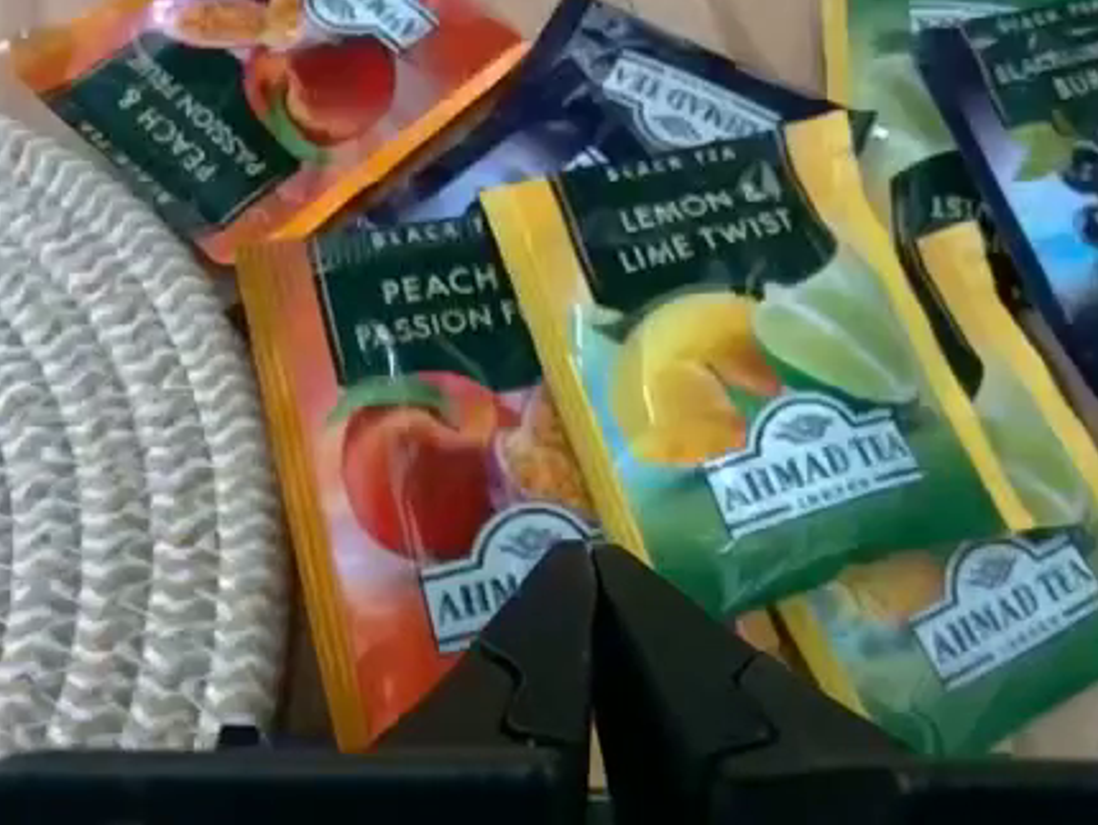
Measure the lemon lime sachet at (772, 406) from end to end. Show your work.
Physical span ≈ 7.5 cm
Endpoints: (678, 152), (834, 574)
Apparent span = sqrt((834 - 678)^2 + (574 - 152)^2) = 450 px
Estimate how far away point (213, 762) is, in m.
0.03
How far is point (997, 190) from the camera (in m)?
0.15
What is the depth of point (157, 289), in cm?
13.4
